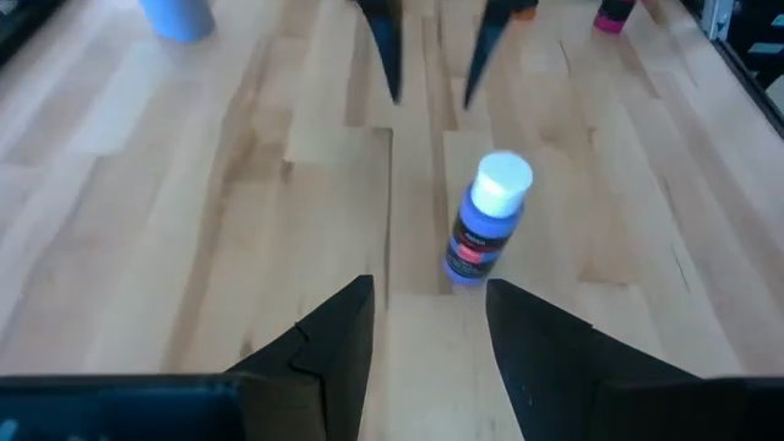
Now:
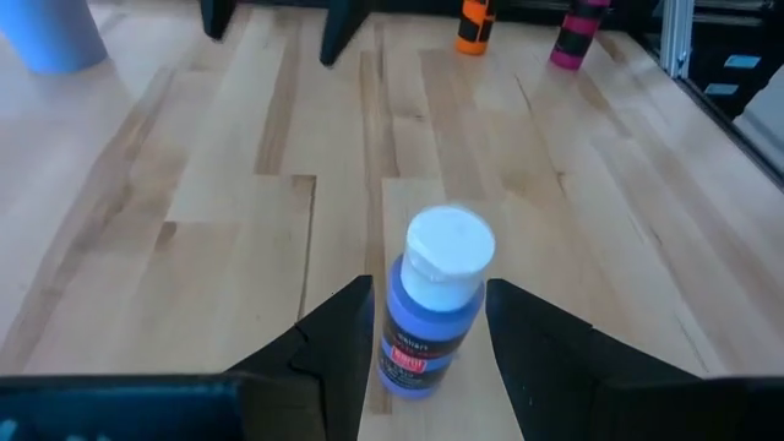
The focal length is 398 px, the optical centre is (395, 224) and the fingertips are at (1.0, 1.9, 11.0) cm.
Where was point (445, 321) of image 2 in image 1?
[497, 224]
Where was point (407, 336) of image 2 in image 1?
[471, 234]
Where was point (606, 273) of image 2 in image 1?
[620, 212]
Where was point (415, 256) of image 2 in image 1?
[483, 180]
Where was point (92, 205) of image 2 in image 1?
[230, 147]
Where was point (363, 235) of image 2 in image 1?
[430, 176]
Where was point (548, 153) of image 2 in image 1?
[581, 111]
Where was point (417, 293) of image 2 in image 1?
[480, 203]
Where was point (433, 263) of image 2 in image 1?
[494, 185]
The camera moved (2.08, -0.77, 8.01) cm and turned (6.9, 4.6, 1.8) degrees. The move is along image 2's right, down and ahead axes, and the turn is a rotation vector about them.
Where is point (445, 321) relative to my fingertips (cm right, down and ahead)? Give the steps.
Same point in image 1: (497, 224)
Lens distortion: small
With the camera's turn undone = (497, 224) rotated by (-6.9, -4.6, -1.8) degrees = (465, 269)
Shift in y = 269 - 321 = -52 px
Pixels from centre = 269 - 224 = 45 px
Depth = (focal length × move down - pixels from centre × move ahead) / shift = (398 × (-0.77) - 45 × 8.01) / (-52) = (-306.46 - 360.45) / (-52) = -666.91 / (-52) = 12.8 cm
Right of the camera = (x - centre x) × depth / focal length = (445 - 395) × 12.8 / 398 = 1.6 cm
Down from the camera = (y - centre y) × depth / focal length = (321 - 224) × 12.8 / 398 = 3.1 cm
From the fingertips = (right, down, depth) - fingertips = (1.6, 3.1, 12.8) - (1.0, 1.9, 11.0) = (0.6, 1.2, 1.8) cm
Is that point where the fingertips would close? maybe
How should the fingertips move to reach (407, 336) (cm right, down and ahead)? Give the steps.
Same point in image 1: (471, 234)
Lens distortion: small
With the camera's turn undone = (471, 234) rotated by (-6.9, -4.6, -1.8) degrees = (440, 280)
Shift in y = 280 - 336 = -56 px
Pixels from centre = 280 - 224 = 56 px
Depth = (focal length × move down - pixels from centre × move ahead) / shift = (398 × (-0.77) - 56 × 8.01) / (-56) = (-306.46 - 448.56) / (-56) = -755.02 / (-56) = 13.5 cm
Right of the camera = (x - centre x) × depth / focal length = (407 - 395) × 13.5 / 398 = 0.4 cm
Down from the camera = (y - centre y) × depth / focal length = (336 - 224) × 13.5 / 398 = 3.8 cm
From the fingertips = (right, down, depth) - fingertips = (0.4, 3.8, 13.5) - (1.0, 1.9, 11.0) = (-0.6, 1.9, 2.5) cm
Is that point where the fingertips would close? no
